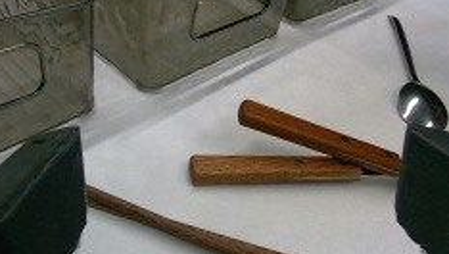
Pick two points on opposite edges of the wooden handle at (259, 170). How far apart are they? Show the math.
Physical span ~ 9.7 cm
Endpoints: (190, 170), (359, 170)
Span in pixels = 359 - 190 = 169 px
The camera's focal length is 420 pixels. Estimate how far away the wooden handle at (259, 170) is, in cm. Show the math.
Distance from the camera = focal length * physical span / span in pixels = 420 * 9.7 / 169 = 24.1 cm
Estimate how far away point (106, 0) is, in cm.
26.4
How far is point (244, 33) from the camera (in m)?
0.322
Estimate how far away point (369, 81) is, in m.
0.335
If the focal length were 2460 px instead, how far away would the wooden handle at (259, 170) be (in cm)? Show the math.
Distance from the camera = focal length * physical span / span in pixels = 2460 * 9.7 / 169 = 141.2 cm
